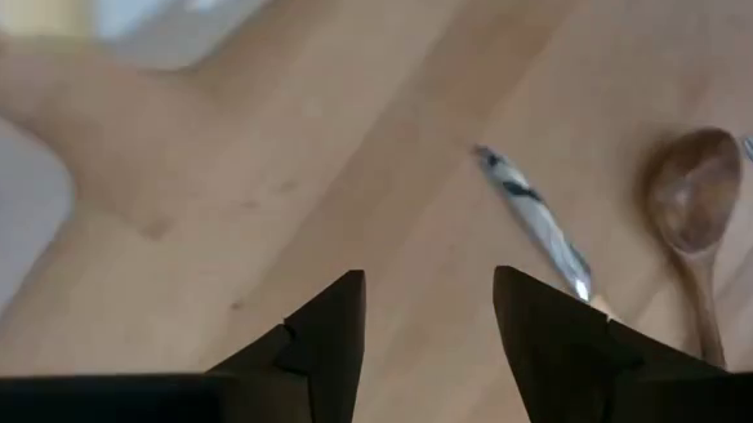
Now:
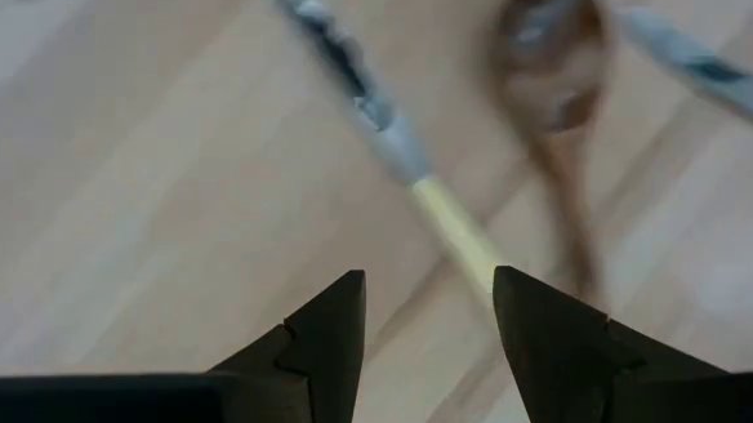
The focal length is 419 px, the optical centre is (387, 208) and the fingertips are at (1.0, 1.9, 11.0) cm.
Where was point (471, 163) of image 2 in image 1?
[624, 277]
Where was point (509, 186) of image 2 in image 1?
[652, 289]
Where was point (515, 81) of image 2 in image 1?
[661, 217]
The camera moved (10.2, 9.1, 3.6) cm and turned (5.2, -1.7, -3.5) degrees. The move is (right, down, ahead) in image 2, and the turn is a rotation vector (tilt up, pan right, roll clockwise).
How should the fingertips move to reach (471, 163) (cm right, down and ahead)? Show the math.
Same point in image 1: (624, 277)
Lens distortion: small
Corrected for the turn = (624, 277) rotated by (-5.2, 1.7, 3.5) degrees = (640, 334)
Disparity in y = 334 - 163 = 171 px
Pixels from centre = 334 - 208 = 126 px
Depth = (focal length × move down - pixels from centre × move ahead) / disparity = (419 × 9.1 - 126 × 3.6) / 171 = (3812.9 - 453.6) / 171 = 3359.3 / 171 = 19.6 cm
Right of the camera = (x - centre x) × depth / focal length = (471 - 387) × 19.6 / 419 = 3.9 cm
Down from the camera = (y - centre y) × depth / focal length = (163 - 208) × 19.6 / 419 = -2.1 cm
From the fingertips = (right, down, depth) - fingertips = (3.9, -2.1, 19.6) - (1.0, 1.9, 11.0) = (2.9, -4.0, 8.6) cm
Between the fingers? no
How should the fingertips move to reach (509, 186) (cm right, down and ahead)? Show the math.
Same point in image 1: (652, 289)
Lens distortion: small
Corrected for the turn = (652, 289) rotated by (-5.2, 1.7, 3.5) degrees = (670, 349)
Disparity in y = 349 - 186 = 163 px
Pixels from centre = 349 - 208 = 141 px
Depth = (focal length × move down - pixels from centre × move ahead) / disparity = (419 × 9.1 - 141 × 3.6) / 163 = (3812.9 - 507.6) / 163 = 3305.3 / 163 = 20.3 cm
Right of the camera = (x - centre x) × depth / focal length = (509 - 387) × 20.3 / 419 = 5.9 cm
Down from the camera = (y - centre y) × depth / focal length = (186 - 208) × 20.3 / 419 = -1.1 cm
From the fingertips = (right, down, depth) - fingertips = (5.9, -1.1, 20.3) - (1.0, 1.9, 11.0) = (4.9, -3.0, 9.3) cm
Between the fingers? no
